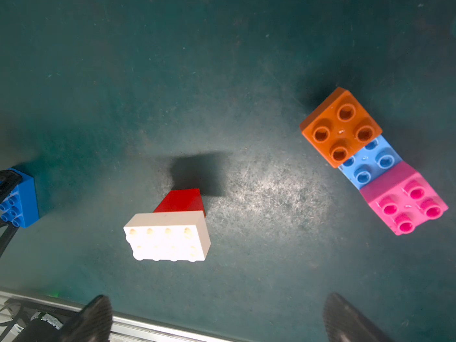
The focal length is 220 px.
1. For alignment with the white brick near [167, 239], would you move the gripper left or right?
Left.
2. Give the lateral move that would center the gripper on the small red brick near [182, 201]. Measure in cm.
Left: 2.6 cm.
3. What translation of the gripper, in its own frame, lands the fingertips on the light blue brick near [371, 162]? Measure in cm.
Right: 10.9 cm; up: 3.4 cm; forward: 7.9 cm.
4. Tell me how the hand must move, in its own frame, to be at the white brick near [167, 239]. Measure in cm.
Left: 3.5 cm; down: 2.5 cm; forward: 7.4 cm.
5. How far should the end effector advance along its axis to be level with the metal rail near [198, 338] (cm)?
Roughly 13.3 cm.
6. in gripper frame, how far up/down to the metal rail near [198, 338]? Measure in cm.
Down: 24.6 cm.
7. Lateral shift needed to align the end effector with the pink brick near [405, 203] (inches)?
Right: 4.8 in.
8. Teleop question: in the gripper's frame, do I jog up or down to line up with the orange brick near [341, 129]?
Up.
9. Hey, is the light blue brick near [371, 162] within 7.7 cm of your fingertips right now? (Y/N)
N.
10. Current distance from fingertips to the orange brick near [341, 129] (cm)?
Roughly 11.6 cm.
